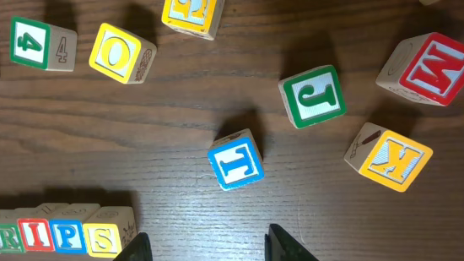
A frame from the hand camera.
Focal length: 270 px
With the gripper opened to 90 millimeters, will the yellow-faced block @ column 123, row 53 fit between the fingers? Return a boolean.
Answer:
True
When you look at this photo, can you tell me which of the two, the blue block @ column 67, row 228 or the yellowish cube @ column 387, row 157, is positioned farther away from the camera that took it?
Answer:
The blue block
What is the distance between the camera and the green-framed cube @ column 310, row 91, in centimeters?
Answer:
16.0 centimeters
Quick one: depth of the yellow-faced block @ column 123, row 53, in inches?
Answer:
6.9 inches
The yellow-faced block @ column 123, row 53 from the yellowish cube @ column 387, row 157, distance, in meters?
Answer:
0.174 meters
